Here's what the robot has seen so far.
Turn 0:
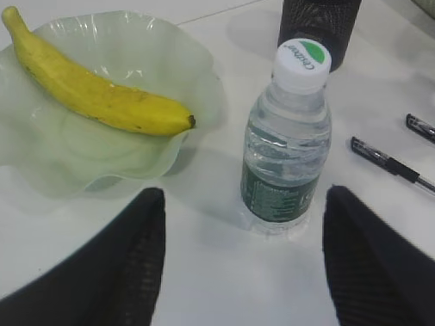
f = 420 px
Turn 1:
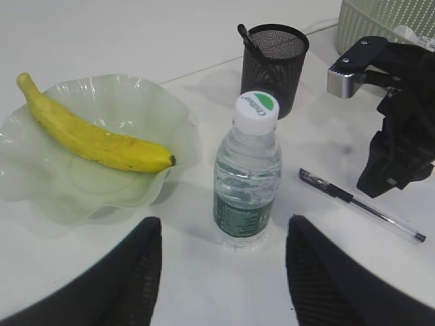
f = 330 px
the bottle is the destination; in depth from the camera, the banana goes closer
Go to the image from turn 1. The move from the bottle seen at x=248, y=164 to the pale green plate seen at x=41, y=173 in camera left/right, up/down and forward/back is 22.7 cm left, 1.5 cm down and 13.0 cm forward.
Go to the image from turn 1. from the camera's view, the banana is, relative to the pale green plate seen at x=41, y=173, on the right.
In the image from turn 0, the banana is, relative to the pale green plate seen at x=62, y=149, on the right.
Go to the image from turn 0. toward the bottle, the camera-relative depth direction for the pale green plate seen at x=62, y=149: closer
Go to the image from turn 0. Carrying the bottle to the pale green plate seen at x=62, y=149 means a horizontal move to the left in the frame.
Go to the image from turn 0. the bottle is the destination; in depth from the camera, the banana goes closer
